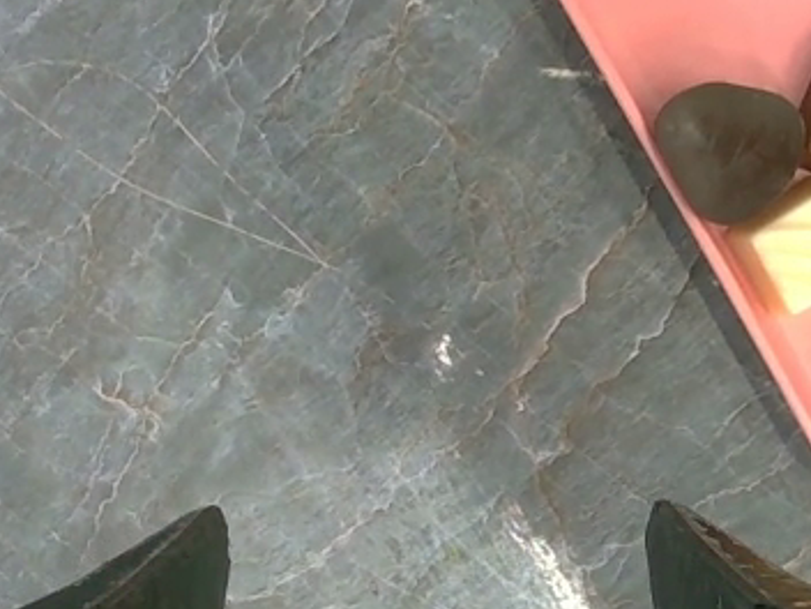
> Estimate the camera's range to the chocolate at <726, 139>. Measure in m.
0.210 m.
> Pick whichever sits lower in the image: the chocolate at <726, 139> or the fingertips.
The fingertips.
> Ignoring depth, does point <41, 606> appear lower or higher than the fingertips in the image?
Lower.
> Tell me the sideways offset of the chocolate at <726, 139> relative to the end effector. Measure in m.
Right: 0.067 m.
